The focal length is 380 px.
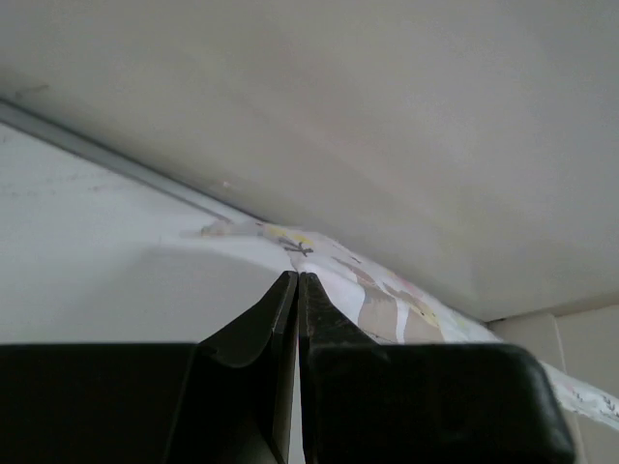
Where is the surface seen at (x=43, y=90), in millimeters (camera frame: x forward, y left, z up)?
(411, 295, 161)

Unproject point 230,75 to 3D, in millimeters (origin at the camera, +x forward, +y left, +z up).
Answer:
(371, 80, 159)

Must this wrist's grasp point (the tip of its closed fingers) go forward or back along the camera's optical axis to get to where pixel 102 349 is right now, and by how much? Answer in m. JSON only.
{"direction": "back", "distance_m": 0.116}

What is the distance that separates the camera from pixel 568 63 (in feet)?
1.06

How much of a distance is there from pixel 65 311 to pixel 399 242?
1.592 feet

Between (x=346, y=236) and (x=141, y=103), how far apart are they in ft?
1.21

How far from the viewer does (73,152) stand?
18.02 inches

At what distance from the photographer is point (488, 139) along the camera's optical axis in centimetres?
41.4

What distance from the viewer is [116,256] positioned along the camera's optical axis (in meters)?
0.45

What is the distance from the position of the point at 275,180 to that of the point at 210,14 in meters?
0.23

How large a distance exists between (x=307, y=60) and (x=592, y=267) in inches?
24.68

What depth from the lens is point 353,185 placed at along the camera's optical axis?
513mm

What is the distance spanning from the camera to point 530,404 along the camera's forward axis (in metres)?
0.03

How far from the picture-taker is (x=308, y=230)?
63.5 centimetres

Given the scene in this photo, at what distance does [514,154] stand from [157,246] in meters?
0.45

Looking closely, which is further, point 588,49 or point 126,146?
point 126,146

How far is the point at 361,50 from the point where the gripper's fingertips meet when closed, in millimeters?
264

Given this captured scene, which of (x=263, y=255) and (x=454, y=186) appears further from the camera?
(x=263, y=255)

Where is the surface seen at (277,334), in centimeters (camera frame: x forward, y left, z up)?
(8.5, 0.8, -2.2)

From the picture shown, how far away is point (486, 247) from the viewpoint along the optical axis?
24.96 inches

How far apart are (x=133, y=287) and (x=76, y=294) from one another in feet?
0.20

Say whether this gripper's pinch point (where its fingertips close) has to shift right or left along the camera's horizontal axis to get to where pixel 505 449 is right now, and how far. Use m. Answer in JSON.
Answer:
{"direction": "right", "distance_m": 0.020}

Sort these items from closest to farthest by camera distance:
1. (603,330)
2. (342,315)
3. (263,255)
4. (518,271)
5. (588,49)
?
(342,315), (588,49), (263,255), (518,271), (603,330)

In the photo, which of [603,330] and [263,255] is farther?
[603,330]

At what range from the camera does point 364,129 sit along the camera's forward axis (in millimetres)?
418

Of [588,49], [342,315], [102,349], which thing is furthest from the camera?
[588,49]

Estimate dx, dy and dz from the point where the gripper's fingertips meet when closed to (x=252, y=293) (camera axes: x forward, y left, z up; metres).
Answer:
(0.401, 0.080, -0.065)
